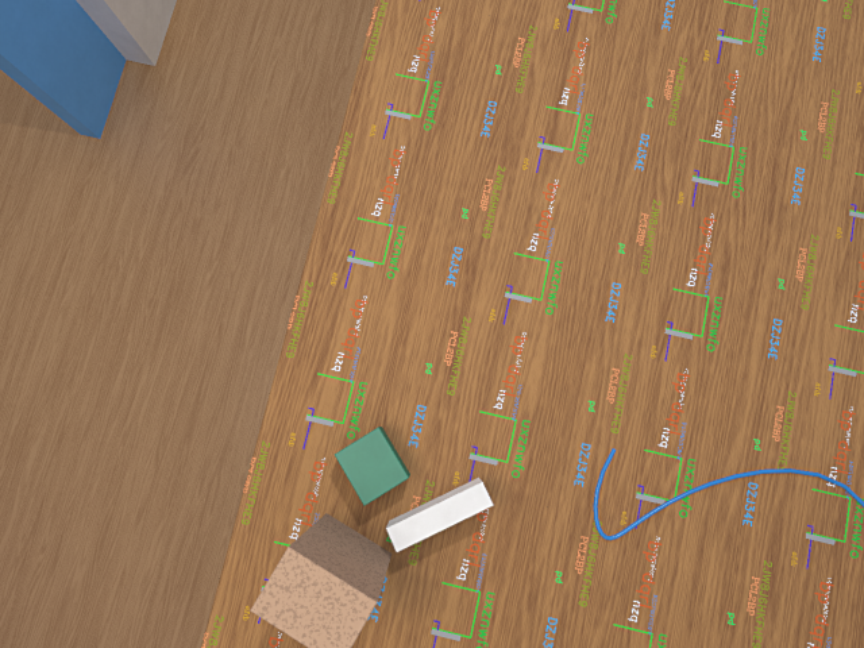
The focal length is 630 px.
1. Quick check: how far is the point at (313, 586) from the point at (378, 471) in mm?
156 millimetres.
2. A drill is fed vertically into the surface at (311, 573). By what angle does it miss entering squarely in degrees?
1 deg.
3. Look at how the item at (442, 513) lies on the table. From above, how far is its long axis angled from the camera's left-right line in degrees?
25 deg.
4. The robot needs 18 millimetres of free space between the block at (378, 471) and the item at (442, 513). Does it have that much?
Yes.
